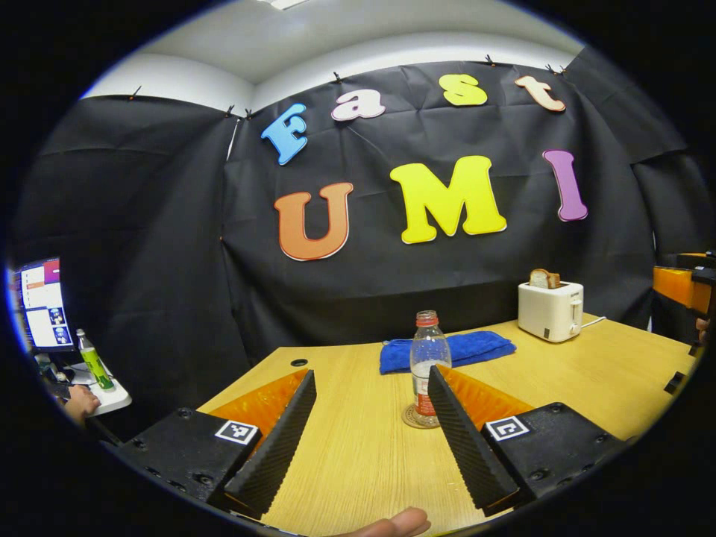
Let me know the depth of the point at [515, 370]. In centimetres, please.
36.4cm
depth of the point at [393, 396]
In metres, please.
0.382m
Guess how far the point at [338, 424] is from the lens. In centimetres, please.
31.0cm
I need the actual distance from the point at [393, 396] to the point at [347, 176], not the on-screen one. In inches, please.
28.1in
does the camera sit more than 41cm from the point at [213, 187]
Yes
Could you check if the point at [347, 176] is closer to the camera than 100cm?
Yes
